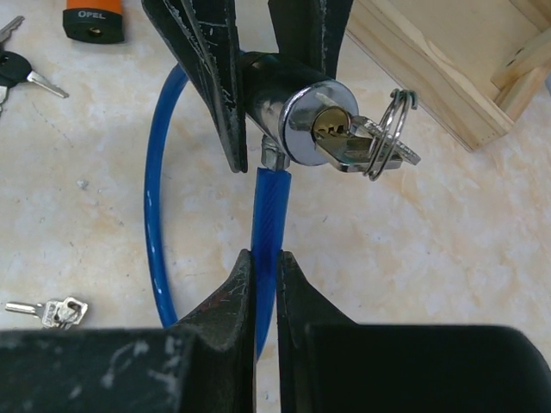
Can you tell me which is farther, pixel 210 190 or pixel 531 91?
pixel 531 91

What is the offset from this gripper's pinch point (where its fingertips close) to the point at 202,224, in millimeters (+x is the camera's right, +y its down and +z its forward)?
(-60, -7, 165)

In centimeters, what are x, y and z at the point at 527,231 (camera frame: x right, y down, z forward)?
(27.5, 2.8, 39.7)

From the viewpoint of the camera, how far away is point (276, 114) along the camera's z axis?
3.82 inches

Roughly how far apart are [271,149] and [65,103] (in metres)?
0.259

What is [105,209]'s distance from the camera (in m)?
0.298

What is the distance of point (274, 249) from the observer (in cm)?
14.0

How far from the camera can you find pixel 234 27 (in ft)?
0.351

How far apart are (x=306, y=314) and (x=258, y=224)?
0.187 feet

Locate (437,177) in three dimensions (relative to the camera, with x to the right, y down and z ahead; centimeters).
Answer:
(16.9, -3.0, 38.3)

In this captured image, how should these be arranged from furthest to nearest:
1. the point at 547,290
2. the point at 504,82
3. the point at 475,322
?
the point at 504,82 → the point at 547,290 → the point at 475,322

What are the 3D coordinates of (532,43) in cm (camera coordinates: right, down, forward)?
(28.2, -17.9, 40.0)

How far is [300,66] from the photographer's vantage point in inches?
4.23

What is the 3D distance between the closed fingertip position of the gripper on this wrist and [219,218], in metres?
0.176

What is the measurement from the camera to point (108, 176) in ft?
0.998

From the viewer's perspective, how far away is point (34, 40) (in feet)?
1.034

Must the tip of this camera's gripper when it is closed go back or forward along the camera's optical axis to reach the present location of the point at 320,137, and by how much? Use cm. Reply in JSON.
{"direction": "back", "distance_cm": 5.0}

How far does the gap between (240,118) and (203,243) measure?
20.1 centimetres

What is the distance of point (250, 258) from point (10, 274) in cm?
23.2

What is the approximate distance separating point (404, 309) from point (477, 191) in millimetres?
157

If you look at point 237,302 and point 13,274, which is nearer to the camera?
point 237,302

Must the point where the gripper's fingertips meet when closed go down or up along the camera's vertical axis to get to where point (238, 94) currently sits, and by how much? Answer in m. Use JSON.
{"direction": "up", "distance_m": 0.057}

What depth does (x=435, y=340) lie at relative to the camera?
3.3cm

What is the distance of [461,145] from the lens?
0.401 metres

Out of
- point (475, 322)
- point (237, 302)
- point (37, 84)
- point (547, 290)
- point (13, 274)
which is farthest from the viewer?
point (547, 290)

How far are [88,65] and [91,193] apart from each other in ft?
0.373

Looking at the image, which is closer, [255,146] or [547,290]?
[255,146]
